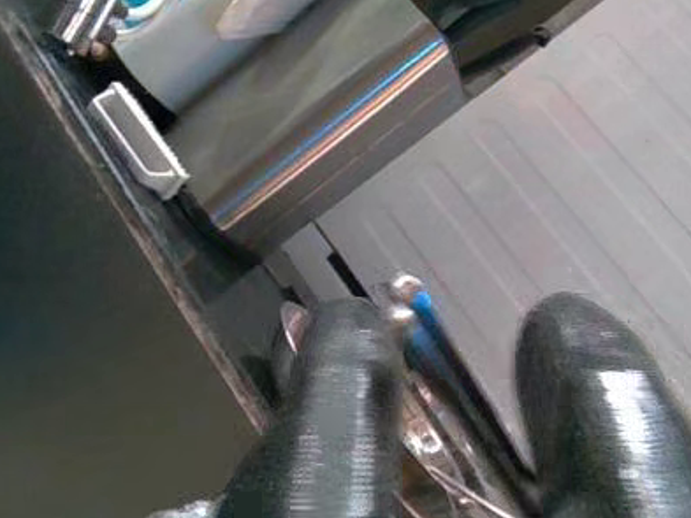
(1) Depth reading at point [301, 460]? Give it in cm. Return JSON.
Solution: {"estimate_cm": 6.4}
(2) How far is it from point [308, 44] over to point [359, 100]? Give it in cm. Return JSON.
Solution: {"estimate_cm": 5.8}
(3) Distance of point [336, 6] from the lens? Give it in cm. Return JSON.
Solution: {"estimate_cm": 54.8}
(4) How far does point [308, 44] lie from the point of view of this shot? Give it in cm. Return JSON.
Solution: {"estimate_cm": 54.5}
(5) Give the 3D distance separating point [312, 165] and point [169, 129]. Give it in cm. Return JSON.
Solution: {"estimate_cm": 11.4}
(6) Distance from point [301, 460] to point [298, 271]? Give it in cm. Return JSON.
Solution: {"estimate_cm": 71.5}
(7) Please report the distance between the lens and point [312, 165]. Give it in cm. Return JSON.
Solution: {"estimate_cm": 54.7}
